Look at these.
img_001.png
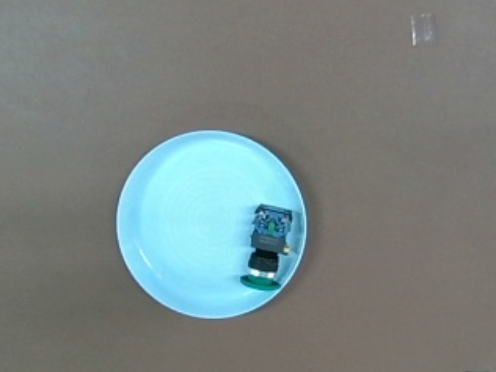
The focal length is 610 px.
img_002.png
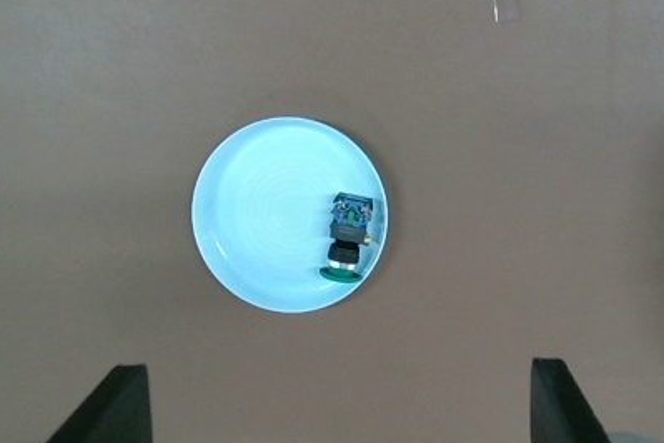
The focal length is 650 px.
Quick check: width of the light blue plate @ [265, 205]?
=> It measures about 184 mm.
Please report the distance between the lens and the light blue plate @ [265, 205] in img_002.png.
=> Roughly 611 mm.
